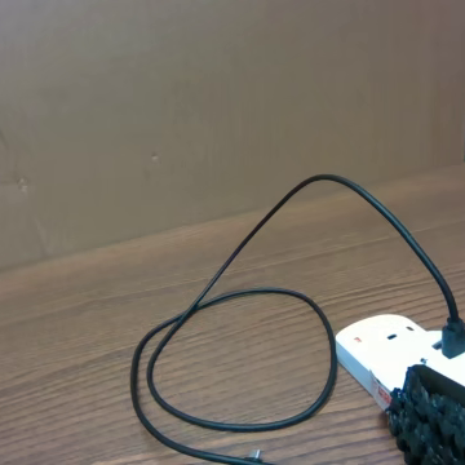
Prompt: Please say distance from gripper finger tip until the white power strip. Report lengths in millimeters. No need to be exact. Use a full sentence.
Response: The white power strip is located 262 millimetres from the end effector's fingertips.

